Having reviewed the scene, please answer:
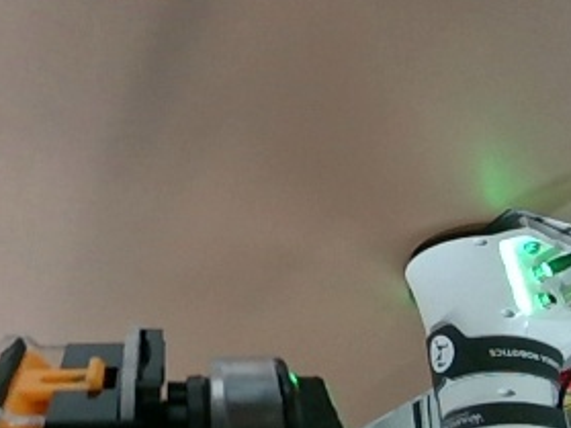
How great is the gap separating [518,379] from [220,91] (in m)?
0.385

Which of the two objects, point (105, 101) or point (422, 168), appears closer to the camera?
point (105, 101)

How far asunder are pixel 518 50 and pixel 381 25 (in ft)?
0.372

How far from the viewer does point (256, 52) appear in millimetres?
638

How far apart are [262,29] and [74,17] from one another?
0.149 m

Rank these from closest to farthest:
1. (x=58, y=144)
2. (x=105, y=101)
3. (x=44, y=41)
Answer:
1. (x=44, y=41)
2. (x=105, y=101)
3. (x=58, y=144)

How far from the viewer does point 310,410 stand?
0.145 meters

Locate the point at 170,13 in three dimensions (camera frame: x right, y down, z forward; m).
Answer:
(-0.089, -0.156, 0.598)

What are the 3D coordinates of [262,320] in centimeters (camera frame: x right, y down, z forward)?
(-3.3, 13.5, 105.7)

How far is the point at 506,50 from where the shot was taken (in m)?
0.648

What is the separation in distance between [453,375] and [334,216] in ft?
0.622

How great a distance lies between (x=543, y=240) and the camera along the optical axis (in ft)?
2.794

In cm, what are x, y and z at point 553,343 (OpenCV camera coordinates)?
(25.2, 12.0, 82.5)

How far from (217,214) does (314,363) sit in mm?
407

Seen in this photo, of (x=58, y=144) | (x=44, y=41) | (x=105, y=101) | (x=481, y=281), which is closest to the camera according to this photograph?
(x=44, y=41)

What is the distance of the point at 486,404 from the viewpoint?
0.784 metres

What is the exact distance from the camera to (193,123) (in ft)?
2.339

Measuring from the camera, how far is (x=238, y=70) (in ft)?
2.154

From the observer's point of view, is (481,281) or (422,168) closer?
(422,168)

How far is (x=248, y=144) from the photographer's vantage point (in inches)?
29.22

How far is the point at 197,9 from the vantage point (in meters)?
0.596

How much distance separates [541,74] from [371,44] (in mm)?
145

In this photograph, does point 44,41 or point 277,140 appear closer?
point 44,41
